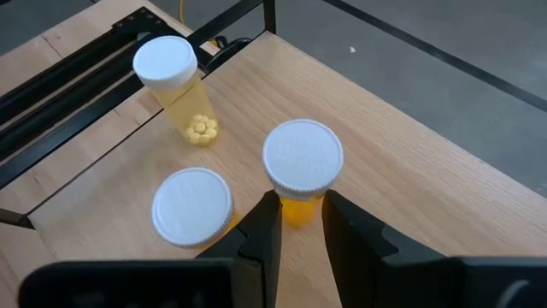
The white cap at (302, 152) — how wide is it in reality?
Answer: 1.0 inches
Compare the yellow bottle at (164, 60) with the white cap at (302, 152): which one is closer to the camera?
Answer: the white cap
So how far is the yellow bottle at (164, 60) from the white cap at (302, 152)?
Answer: 3.0 inches
